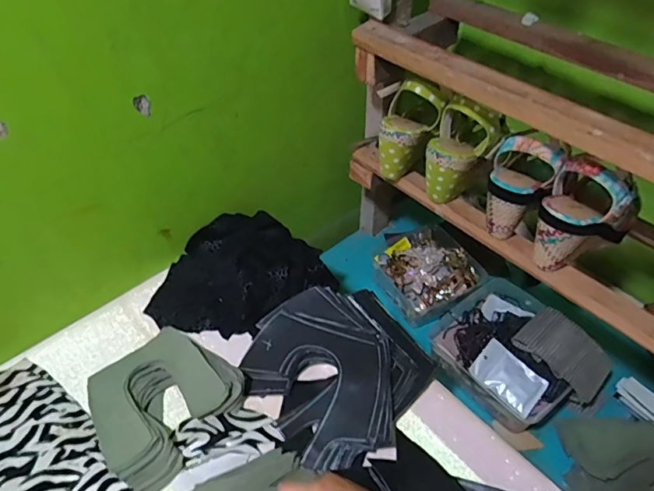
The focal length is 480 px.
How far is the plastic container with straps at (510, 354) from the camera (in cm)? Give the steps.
Opposite edges: (468, 295), (588, 405)
True size ~ 25.1 cm
Apparent size = sqrt((588 - 468)**2 + (405 - 295)**2) = 163 px
Depth = focal length * true size / apparent size = 480 * 25.1 / 163 = 73.9 cm
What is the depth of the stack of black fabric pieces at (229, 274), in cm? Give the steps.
Opposite edges: (159, 328), (313, 246)
True size ~ 25.7 cm
Apparent size = sqrt((313 - 159)**2 + (328 - 246)**2) = 174 px
Depth = focal length * true size / apparent size = 480 * 25.7 / 174 = 70.9 cm
